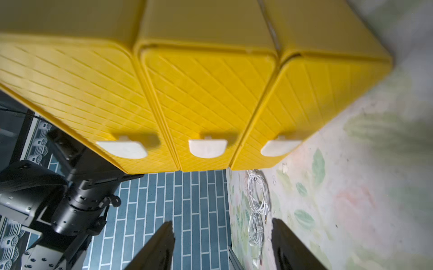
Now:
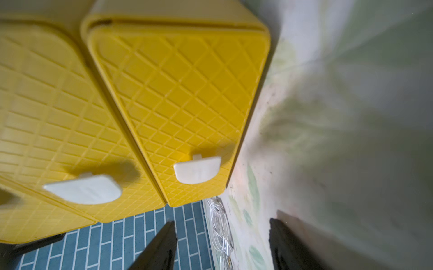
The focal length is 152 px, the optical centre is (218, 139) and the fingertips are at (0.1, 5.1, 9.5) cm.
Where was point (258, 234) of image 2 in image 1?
[313, 201]
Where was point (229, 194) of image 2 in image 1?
[279, 169]
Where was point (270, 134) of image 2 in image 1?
[356, 132]
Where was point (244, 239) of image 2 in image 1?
[290, 204]
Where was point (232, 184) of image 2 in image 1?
[286, 162]
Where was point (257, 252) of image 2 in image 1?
[307, 214]
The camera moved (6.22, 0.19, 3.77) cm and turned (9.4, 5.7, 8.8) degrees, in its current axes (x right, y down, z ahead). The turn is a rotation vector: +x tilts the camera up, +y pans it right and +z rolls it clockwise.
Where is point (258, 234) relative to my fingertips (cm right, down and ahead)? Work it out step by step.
In image 1: (313, 201)
Lens distortion: small
With the camera's turn undone = (313, 201) rotated by (-9.4, -5.7, -8.8) degrees = (309, 212)
Disparity in x = 309 - 258 = 51 px
Pixels from centre = 309 - 218 = 91 px
Depth = (focal length * move right - pixels from centre * move ahead) / disparity = (152 * 6.22 - 91 * 3.77) / 51 = (945.44 - 343.07) / 51 = 602.37 / 51 = 11.8 cm
Right of the camera ~ 3.1 cm
Down from the camera ~ 6.8 cm
Offset = (right, down, depth) - fingertips = (3.1, 6.8, 11.8) - (0.1, 5.1, 9.5) = (3.0, 1.7, 2.3) cm
Between the fingers? no
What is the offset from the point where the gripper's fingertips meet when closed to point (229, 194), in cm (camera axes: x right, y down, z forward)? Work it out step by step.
In image 1: (279, 169)
Lens distortion: small
With the camera's turn undone = (279, 169) rotated by (-9.4, -5.7, -8.8) degrees = (270, 186)
Disparity in x = 270 - 229 = 41 px
Pixels from centre = 270 - 218 = 52 px
Depth = (focal length * move right - pixels from centre * move ahead) / disparity = (152 * 6.22 - 52 * 3.77) / 41 = (945.44 - 196.04) / 41 = 749.4 / 41 = 18.3 cm
Right of the camera ~ 1.4 cm
Down from the camera ~ 6.2 cm
Offset = (right, down, depth) - fingertips = (1.4, 6.2, 18.3) - (0.1, 5.1, 9.5) = (1.3, 1.1, 8.8) cm
Between the fingers? no
